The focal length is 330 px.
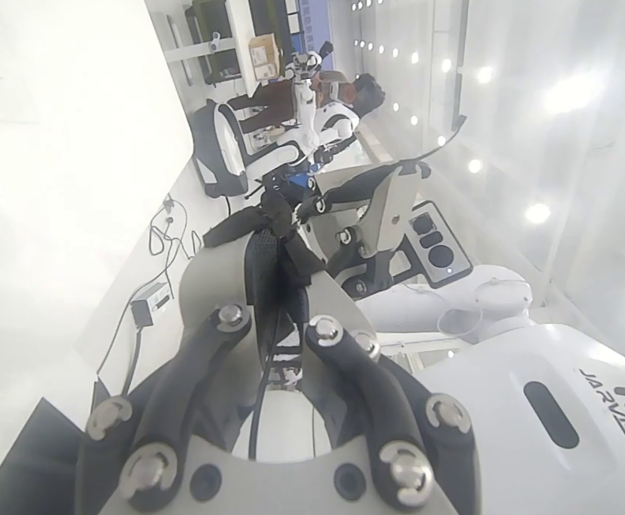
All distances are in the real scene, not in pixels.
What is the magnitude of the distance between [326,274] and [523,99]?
17.748 ft

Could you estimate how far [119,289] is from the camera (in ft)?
4.53

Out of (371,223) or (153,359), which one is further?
(153,359)

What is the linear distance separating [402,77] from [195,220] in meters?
5.75

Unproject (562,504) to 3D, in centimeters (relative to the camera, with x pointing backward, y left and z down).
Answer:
(-33.3, -22.3, 22.2)

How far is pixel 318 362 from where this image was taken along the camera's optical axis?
8.8 cm

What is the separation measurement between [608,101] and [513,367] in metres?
4.48

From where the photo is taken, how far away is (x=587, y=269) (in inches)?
163.88

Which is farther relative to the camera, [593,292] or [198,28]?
[593,292]

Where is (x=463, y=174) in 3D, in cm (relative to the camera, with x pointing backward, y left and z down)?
(-564.4, -242.1, -137.2)

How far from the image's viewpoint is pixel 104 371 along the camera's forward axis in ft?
4.09

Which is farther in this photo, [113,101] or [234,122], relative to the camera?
[234,122]

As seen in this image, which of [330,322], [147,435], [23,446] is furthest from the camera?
[23,446]

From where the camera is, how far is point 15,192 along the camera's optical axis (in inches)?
11.12

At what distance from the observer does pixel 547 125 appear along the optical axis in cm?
419.7

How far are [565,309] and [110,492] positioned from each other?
5.46 m

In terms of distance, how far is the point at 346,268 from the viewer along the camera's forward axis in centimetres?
19.9

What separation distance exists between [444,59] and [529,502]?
6583 mm

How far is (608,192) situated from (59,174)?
4.82 m

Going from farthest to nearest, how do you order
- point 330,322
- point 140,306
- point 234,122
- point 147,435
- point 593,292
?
point 593,292
point 234,122
point 140,306
point 330,322
point 147,435

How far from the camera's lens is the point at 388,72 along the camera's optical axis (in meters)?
6.47

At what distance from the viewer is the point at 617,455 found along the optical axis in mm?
340

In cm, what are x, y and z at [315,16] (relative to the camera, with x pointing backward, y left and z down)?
(-573.9, -1.6, -425.9)
